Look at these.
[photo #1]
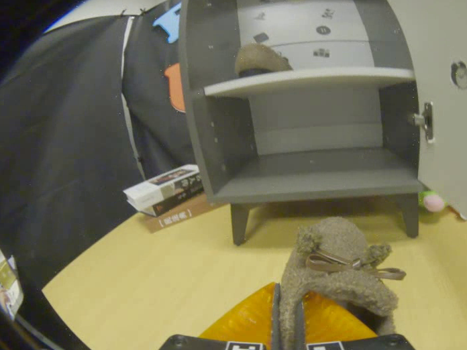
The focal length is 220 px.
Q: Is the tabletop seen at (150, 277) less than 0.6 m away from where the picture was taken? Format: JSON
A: {"result": true}
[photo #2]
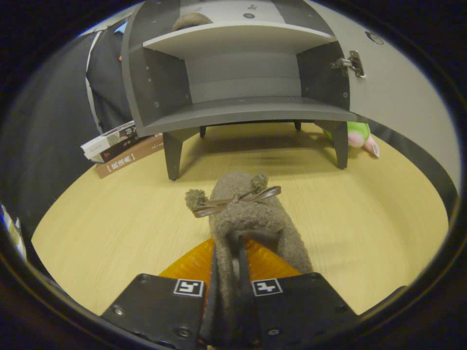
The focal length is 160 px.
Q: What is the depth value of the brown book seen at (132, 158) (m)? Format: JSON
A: {"result_m": 0.44}
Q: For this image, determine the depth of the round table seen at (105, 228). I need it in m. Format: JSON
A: {"result_m": 0.21}
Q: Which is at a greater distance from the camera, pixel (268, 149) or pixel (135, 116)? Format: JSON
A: {"result": "pixel (268, 149)"}
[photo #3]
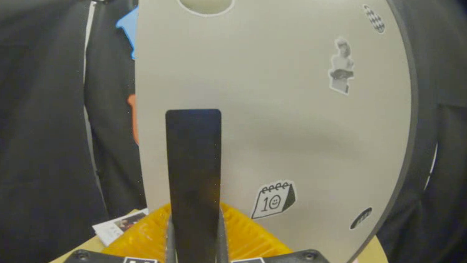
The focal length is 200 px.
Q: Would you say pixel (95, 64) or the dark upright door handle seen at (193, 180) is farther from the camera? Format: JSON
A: {"result": "pixel (95, 64)"}
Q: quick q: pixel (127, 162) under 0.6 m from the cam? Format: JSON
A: {"result": false}
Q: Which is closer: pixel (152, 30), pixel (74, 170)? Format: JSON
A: {"result": "pixel (152, 30)"}
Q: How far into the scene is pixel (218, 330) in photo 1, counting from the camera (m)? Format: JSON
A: {"result_m": 0.08}
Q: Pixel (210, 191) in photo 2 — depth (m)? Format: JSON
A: {"result_m": 0.28}
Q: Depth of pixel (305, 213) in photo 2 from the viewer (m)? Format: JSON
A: {"result_m": 0.20}
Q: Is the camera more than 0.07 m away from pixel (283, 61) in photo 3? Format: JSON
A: {"result": true}
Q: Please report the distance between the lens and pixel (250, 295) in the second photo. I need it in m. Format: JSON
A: {"result_m": 0.06}
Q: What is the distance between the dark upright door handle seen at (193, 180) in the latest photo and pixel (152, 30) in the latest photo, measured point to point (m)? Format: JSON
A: {"result_m": 0.14}
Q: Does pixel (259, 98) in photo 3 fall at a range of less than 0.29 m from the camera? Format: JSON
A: {"result": true}
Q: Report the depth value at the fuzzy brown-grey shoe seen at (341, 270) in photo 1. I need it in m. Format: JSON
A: {"result_m": 0.11}
